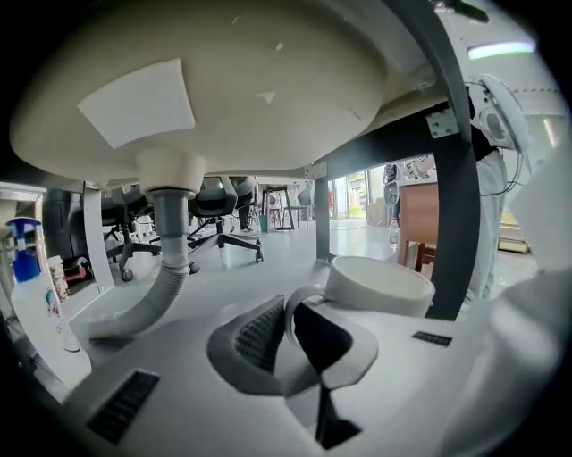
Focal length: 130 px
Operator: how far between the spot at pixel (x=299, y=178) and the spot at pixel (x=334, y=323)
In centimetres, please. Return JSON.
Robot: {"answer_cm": 38.3}
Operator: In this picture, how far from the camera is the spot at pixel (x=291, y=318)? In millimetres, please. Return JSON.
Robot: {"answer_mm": 95}
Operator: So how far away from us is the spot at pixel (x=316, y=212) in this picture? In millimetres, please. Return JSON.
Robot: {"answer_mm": 421}
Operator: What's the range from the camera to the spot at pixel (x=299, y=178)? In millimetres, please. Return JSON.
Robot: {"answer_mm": 385}
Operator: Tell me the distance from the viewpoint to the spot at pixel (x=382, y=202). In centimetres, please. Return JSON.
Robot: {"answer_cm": 300.0}
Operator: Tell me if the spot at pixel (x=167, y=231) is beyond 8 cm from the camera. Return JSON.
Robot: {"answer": true}
